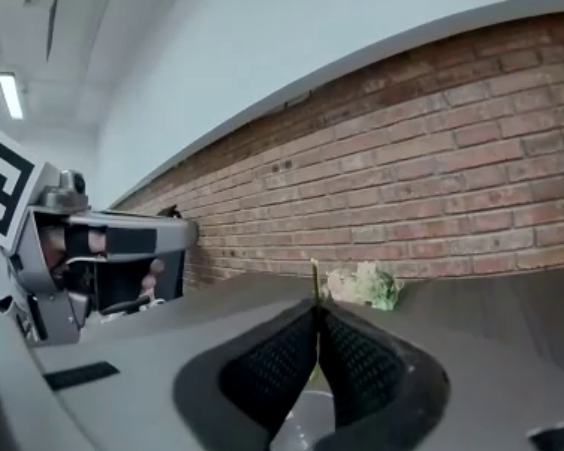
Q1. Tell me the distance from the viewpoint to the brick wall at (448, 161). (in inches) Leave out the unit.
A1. 19

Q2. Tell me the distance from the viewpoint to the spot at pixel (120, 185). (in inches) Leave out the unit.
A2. 88

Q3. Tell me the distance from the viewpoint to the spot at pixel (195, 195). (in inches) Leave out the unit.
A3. 54

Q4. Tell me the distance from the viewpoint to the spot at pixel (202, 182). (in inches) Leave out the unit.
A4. 51

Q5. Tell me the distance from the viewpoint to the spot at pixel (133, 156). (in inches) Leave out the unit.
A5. 70

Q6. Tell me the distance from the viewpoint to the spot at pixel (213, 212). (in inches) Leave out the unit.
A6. 49

